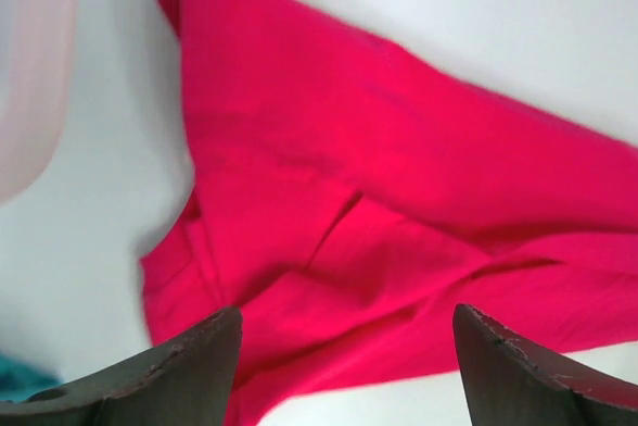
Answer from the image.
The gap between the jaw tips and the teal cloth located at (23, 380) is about 19.9 centimeters.
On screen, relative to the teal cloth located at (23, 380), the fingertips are higher.
